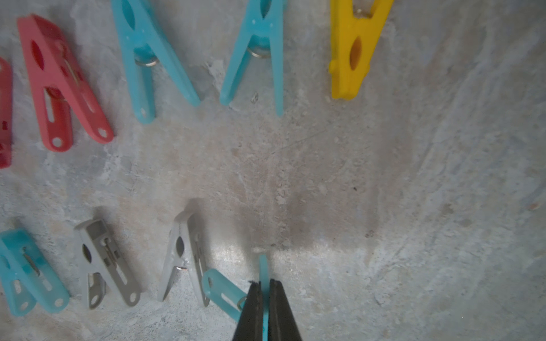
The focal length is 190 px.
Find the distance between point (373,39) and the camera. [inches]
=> About 3.1 in
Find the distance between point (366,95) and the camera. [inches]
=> About 3.7 in
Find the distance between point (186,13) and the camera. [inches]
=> About 3.6 in
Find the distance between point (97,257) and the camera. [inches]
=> About 4.4 in
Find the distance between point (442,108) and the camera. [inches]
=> About 3.7 in
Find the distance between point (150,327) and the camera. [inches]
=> About 5.4 in
